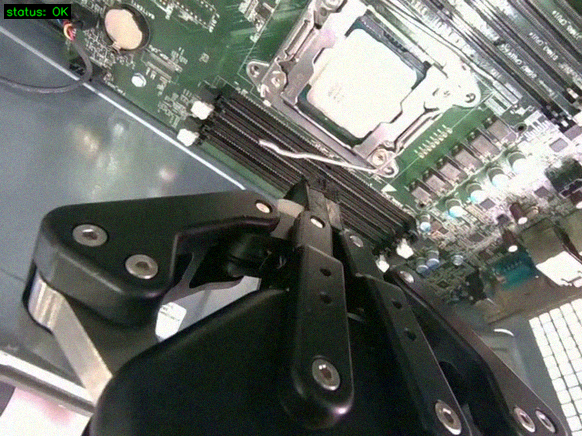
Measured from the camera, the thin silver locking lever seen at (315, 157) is 21.2 cm away.
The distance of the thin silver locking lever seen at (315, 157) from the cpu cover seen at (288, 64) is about 5.5 cm.
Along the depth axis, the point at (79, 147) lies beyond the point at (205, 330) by 11.0 cm.
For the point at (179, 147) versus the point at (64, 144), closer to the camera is the point at (64, 144).
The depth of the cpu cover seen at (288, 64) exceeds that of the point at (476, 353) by 8.6 cm.
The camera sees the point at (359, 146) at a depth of 19.8 cm.
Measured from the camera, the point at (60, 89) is 18.5 cm away.
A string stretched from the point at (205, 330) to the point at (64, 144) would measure 15.3 cm.
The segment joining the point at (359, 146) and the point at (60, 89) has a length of 16.0 cm.
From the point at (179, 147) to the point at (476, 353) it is 18.8 cm.
